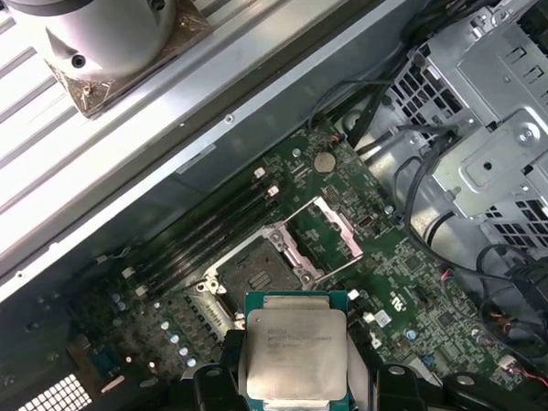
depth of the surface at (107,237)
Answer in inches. 10.5 inches
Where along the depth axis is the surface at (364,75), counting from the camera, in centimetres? 33.3 centimetres
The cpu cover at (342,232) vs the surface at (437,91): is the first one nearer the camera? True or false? false
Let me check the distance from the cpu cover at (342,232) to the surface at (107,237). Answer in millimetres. 196 millimetres
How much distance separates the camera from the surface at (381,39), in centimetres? 26.6 centimetres
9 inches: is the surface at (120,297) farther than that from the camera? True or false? true
